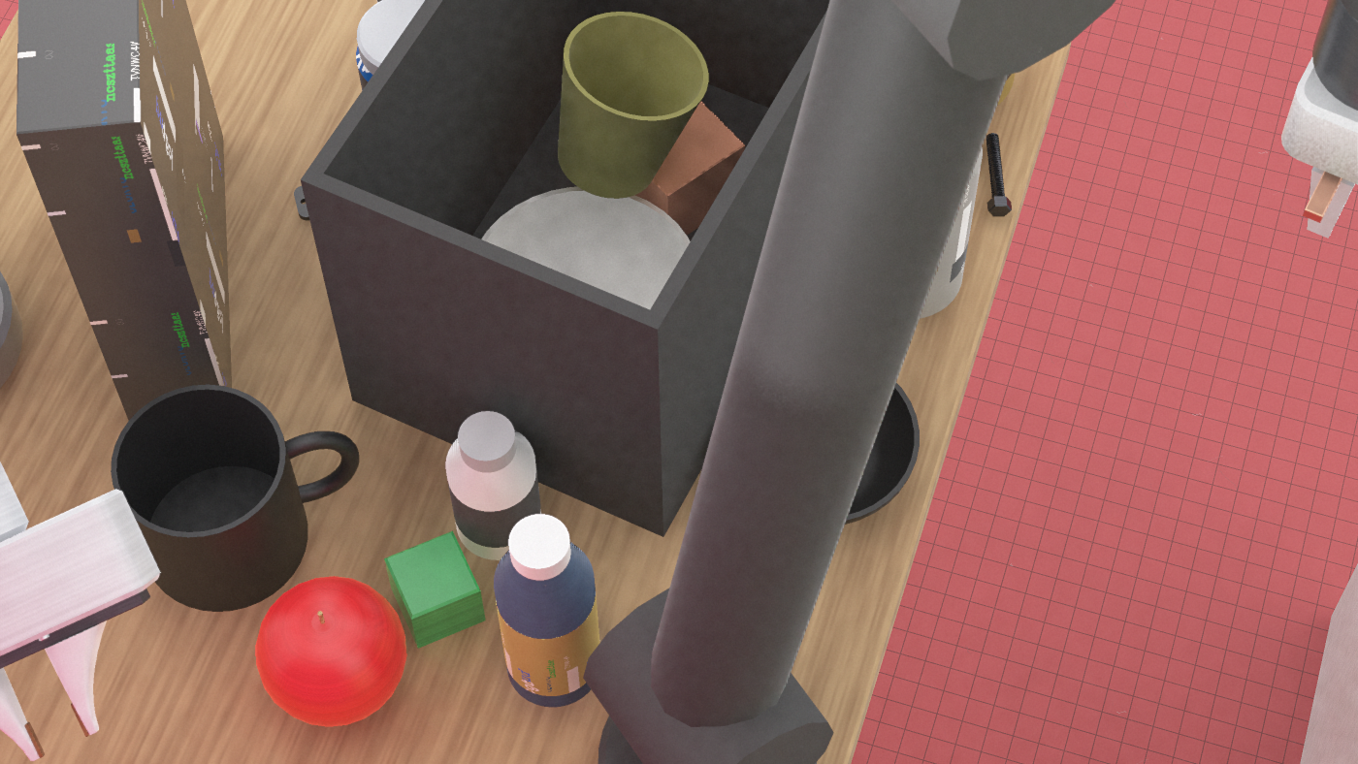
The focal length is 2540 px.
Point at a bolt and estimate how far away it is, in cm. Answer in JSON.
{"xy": [996, 178], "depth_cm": 152.6}
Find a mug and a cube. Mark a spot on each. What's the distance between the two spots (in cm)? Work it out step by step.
Mug: pixel (212, 484), depth: about 143.1 cm
Cube: pixel (435, 589), depth: about 135.6 cm
Offset in the image plane: about 14.2 cm
Depth offset = 143.1 - 135.6 = 7.5 cm
Distance = sqrt(offset in the image plane^2 + depth offset^2) = sqrt(14.2^2 + 7.5^2) = 16.1 cm
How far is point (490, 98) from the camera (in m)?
1.45
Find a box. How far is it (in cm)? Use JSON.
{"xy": [131, 183], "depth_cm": 125.9}
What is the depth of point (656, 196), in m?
1.48
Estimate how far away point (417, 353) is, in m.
1.37
